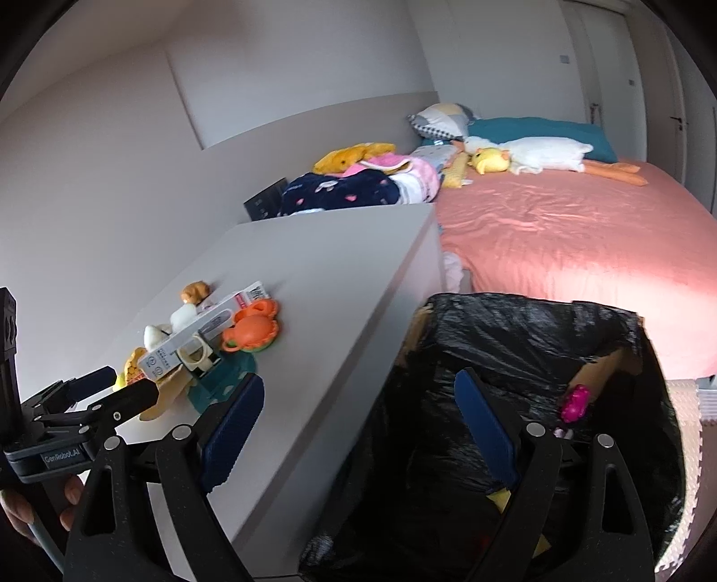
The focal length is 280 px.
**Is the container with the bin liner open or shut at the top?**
Open at the top.

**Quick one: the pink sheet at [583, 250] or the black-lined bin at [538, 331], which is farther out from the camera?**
the pink sheet

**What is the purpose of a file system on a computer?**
A file system organises how data is stored, named and retrieved on a storage device.

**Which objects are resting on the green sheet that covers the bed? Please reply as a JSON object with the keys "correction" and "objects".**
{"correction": "The sheet covering the bed is pink or coral, not green.", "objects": ["pillows", "white plush toy with a yellow head"]}

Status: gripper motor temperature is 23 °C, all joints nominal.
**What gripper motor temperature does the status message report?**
23 °C.

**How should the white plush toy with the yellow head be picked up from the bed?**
Grip its soft body gently.

